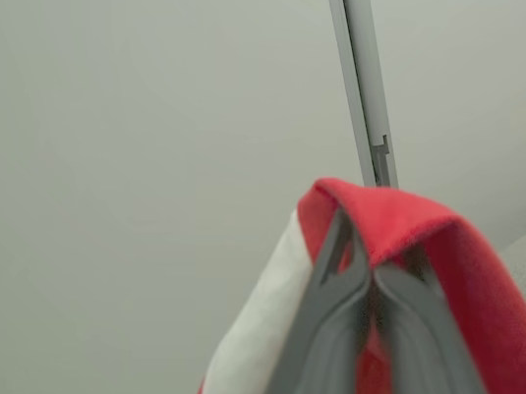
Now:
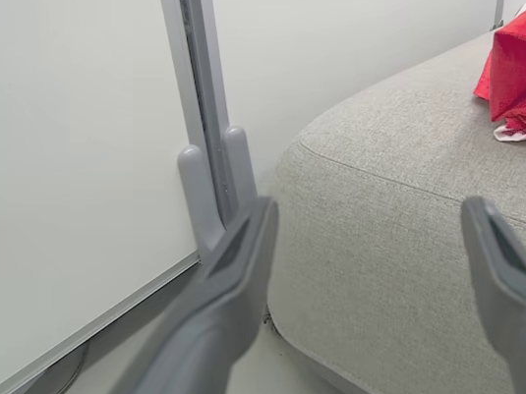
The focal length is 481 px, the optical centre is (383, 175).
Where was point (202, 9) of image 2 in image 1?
[391, 183]
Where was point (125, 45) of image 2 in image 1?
hidden
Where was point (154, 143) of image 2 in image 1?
hidden
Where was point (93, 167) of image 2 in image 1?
hidden
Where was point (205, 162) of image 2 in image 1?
hidden
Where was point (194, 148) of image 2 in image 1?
hidden
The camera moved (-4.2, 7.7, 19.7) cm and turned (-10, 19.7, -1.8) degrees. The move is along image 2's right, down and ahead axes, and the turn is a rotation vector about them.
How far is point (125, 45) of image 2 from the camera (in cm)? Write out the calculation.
Same point in image 1: hidden, so can't triangulate
Depth by eye ≈ 54.3 cm
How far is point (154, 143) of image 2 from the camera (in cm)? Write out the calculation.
Same point in image 1: hidden, so can't triangulate
Depth by eye ≈ 61.0 cm
